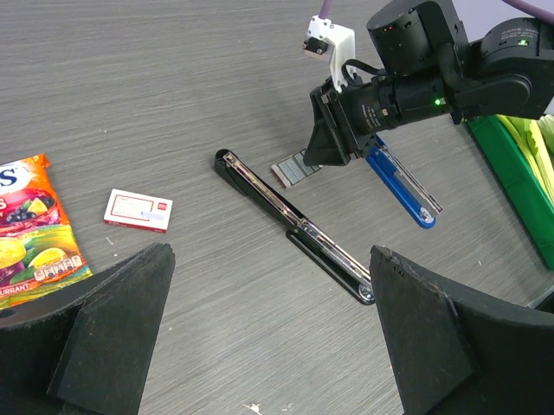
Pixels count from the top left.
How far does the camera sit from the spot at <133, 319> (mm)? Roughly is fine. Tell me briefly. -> Depth: 108 millimetres.
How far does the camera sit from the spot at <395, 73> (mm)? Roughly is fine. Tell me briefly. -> Depth: 342 millimetres.
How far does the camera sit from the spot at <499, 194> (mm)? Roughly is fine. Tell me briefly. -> Depth: 637 millimetres.
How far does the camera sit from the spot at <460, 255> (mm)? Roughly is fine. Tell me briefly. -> Depth: 547 millimetres.
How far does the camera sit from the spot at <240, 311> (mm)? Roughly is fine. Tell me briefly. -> Depth: 398 millimetres.
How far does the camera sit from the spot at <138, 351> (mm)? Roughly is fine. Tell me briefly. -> Depth: 111 millimetres.
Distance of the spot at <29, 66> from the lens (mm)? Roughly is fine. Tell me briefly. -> Maybe 425 millimetres.
